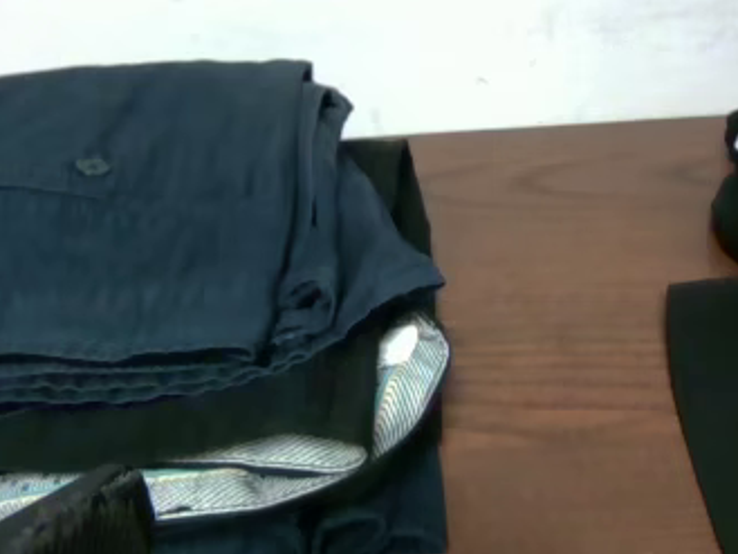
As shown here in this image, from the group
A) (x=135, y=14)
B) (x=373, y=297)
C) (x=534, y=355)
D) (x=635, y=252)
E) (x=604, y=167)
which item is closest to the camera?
(x=373, y=297)

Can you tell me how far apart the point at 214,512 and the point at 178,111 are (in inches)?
7.96

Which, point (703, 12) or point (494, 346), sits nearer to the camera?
point (494, 346)

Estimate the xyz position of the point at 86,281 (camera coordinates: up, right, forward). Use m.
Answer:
(-0.001, -0.107, 0.306)

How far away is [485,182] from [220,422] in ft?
1.007

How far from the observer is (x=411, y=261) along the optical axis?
1.030ft

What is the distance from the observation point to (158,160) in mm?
347

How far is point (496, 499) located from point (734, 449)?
102 mm

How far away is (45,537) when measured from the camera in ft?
0.265

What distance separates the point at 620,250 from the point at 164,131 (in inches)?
10.22

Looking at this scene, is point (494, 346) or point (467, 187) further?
point (467, 187)

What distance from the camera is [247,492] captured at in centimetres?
25.3

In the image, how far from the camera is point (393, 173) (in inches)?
16.27

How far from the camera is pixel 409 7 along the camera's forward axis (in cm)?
54.4

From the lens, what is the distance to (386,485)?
0.286m

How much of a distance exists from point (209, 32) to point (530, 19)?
0.800 ft

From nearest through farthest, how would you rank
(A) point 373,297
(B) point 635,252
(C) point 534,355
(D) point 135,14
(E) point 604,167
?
(A) point 373,297
(C) point 534,355
(B) point 635,252
(E) point 604,167
(D) point 135,14

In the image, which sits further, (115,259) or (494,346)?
(494,346)

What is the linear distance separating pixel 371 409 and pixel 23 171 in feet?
0.629

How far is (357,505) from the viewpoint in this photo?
27.2cm

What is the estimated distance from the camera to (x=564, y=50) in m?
0.548

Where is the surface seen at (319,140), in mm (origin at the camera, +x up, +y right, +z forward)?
(67, -23, 363)

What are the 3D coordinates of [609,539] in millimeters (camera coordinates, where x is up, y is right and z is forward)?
(-99, 90, 267)
